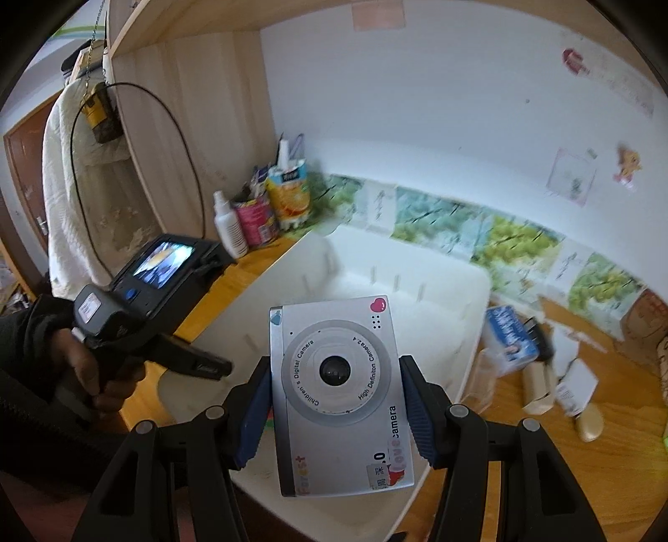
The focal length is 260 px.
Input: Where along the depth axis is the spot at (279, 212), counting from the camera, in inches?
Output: The camera is 18.5 inches from the spot at (279, 212).
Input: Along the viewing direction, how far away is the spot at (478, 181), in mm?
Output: It's roughly 323 millimetres from the lens.
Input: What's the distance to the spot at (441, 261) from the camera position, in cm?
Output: It's about 29.2 centimetres away.
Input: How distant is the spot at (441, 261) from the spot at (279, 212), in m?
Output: They're about 0.318 metres apart.
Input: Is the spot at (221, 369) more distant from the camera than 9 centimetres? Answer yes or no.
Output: Yes.
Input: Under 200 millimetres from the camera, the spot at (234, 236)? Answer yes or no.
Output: No.
